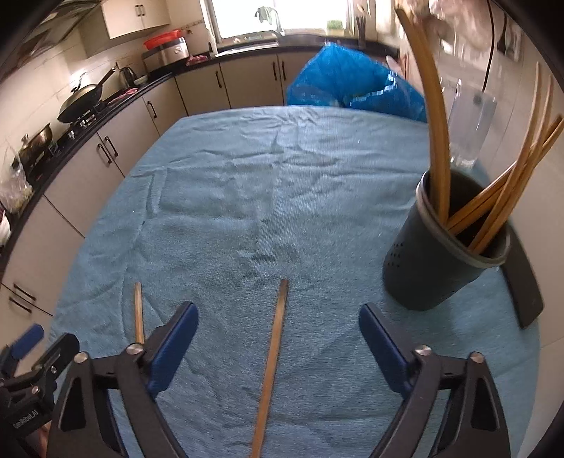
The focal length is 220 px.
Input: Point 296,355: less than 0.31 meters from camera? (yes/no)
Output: yes
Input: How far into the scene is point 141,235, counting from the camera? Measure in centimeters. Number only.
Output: 24
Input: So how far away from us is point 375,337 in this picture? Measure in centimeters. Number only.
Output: 8
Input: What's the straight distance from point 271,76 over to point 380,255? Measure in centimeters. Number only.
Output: 133
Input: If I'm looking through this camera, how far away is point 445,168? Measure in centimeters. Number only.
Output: 11
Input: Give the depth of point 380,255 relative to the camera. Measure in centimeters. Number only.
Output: 20
